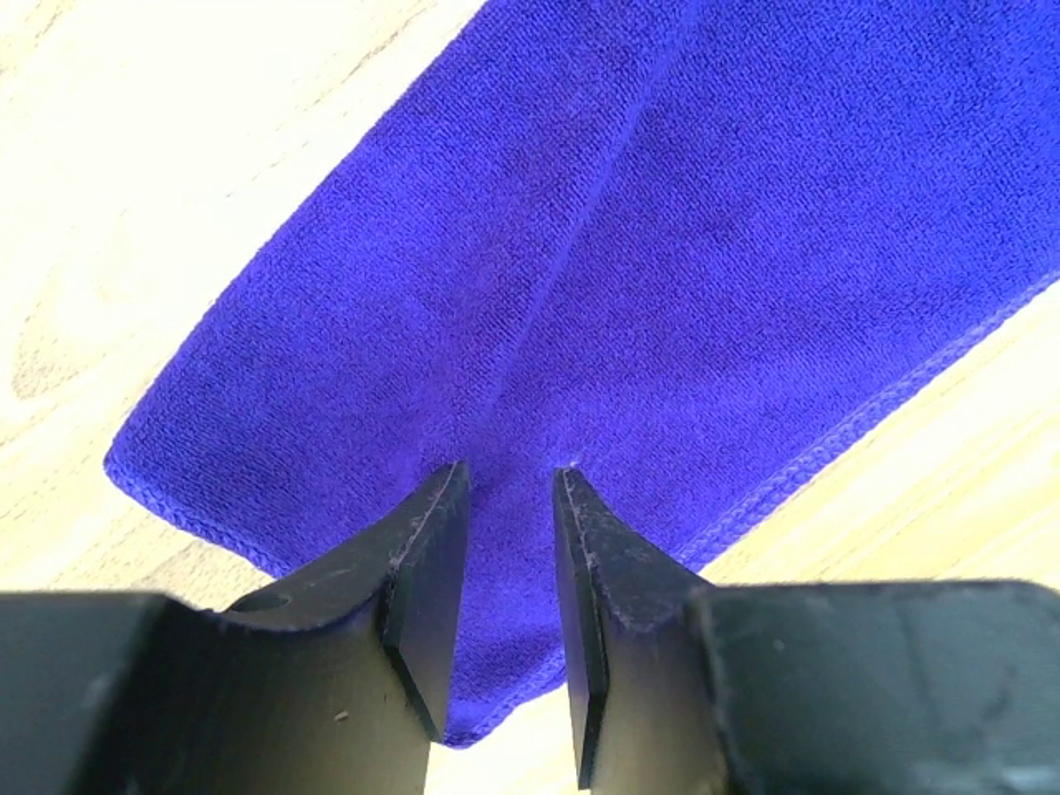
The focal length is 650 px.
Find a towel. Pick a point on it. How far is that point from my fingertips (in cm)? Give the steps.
Where the fingertips would meet: pixel (509, 477), depth ≈ 14.9 cm
Towel: pixel (505, 499), depth ≈ 17.9 cm
Ahead = object depth - fingertip depth = 17.9 - 14.9 = 3.0 cm
Right of the fingertips ≈ -0.2 cm
Down from the fingertips ≈ 0.9 cm
Total distance = sqrt(ahead^2 + right^2 + down^2) = sqrt(3.0^2 + (-0.2)^2 + 0.9^2) = 3.1 cm
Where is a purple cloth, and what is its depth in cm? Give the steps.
Pixel: (696, 249)
Edge pixels: (437, 58), (791, 493)
Apparent size = sqrt((791 - 437)^2 + (493 - 58)^2) = 561 px
Actual size ≈ 14.5 cm
Depth = focal length * actual size / apparent size = 650 * 14.5 / 561 = 16.8 cm
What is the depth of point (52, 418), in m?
0.170
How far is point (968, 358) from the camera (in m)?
0.177
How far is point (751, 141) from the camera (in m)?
0.151
